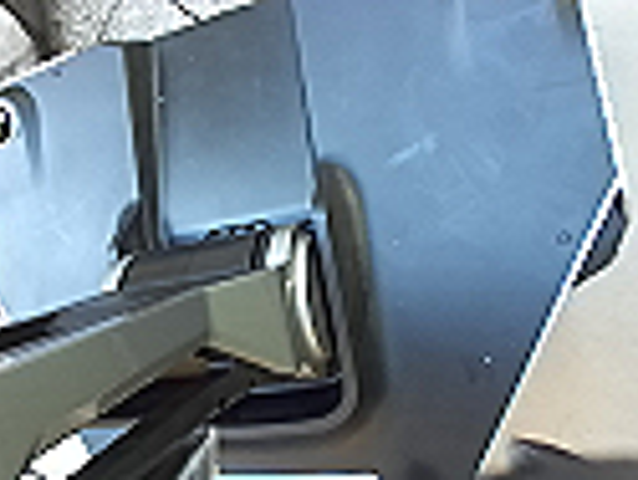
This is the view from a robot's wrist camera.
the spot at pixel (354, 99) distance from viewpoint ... 41.8 cm.
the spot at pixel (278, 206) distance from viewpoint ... 46.4 cm.
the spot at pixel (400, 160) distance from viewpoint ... 40.1 cm.
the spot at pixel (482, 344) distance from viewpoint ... 36.8 cm.
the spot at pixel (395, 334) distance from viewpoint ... 38.4 cm.
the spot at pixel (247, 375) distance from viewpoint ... 29.0 cm.
